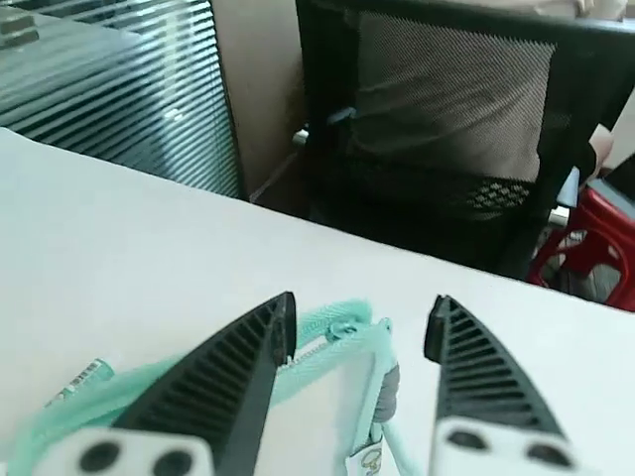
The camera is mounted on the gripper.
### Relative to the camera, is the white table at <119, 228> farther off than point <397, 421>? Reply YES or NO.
YES.

